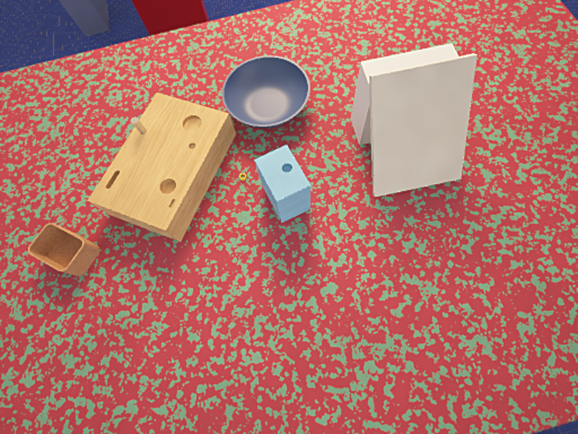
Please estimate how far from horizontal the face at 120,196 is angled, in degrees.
0°
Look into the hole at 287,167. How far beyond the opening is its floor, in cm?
0.7 centimeters
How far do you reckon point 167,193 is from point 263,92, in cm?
23.7 centimeters
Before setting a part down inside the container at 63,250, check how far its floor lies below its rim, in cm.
3.3 centimeters
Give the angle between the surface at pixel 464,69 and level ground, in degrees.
53°
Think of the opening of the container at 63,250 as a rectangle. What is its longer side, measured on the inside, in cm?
6.4 centimeters
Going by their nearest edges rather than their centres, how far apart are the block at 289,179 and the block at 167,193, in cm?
7.5 centimeters
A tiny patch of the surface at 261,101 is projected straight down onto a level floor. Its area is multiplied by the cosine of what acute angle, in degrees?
0°
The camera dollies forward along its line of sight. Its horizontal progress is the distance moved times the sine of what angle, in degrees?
21°
